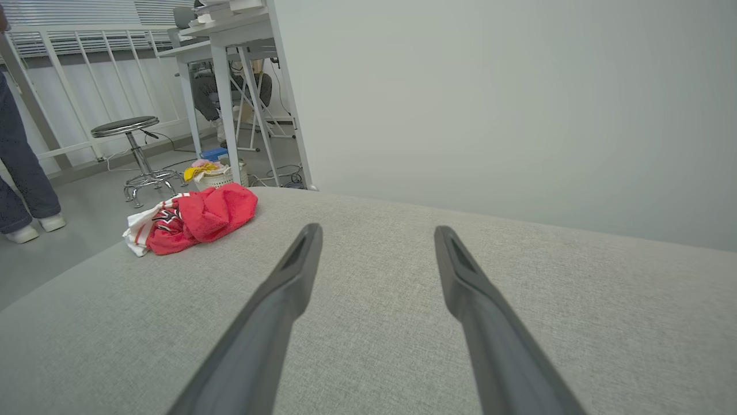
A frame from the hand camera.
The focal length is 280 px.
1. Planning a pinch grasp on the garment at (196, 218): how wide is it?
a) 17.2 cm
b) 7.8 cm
b
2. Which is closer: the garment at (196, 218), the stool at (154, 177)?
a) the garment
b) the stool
a
